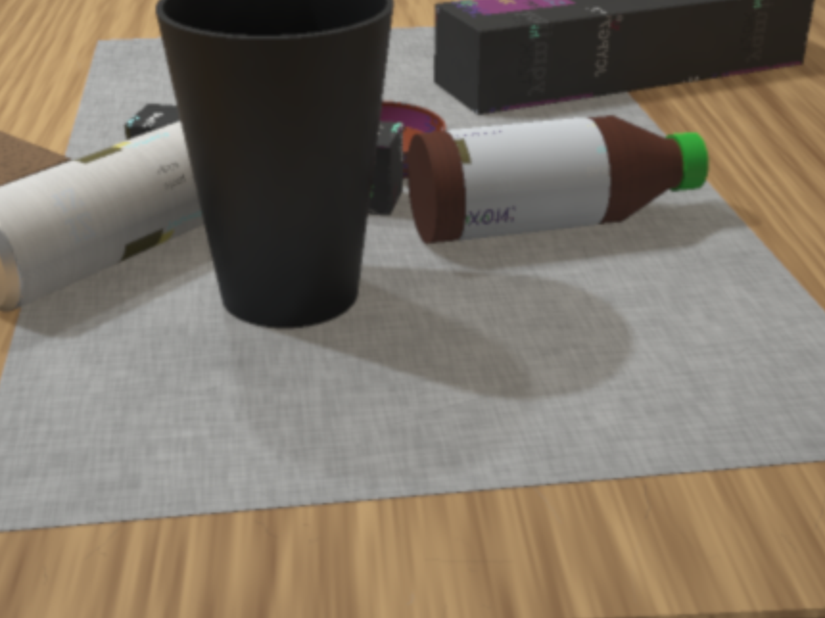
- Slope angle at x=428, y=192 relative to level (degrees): 89
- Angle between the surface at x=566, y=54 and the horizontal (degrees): 90
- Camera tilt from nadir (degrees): 59
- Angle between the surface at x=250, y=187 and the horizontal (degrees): 83
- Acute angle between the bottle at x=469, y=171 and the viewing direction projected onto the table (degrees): 75
